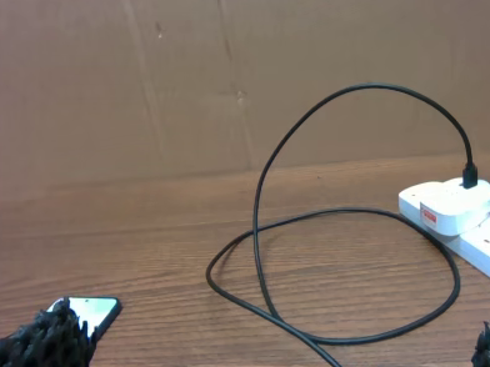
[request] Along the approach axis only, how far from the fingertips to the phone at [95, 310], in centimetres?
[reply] 22.6 cm
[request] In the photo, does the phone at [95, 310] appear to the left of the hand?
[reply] yes
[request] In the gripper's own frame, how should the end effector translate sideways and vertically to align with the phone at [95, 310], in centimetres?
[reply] 19.1 cm left / 19.9 cm down
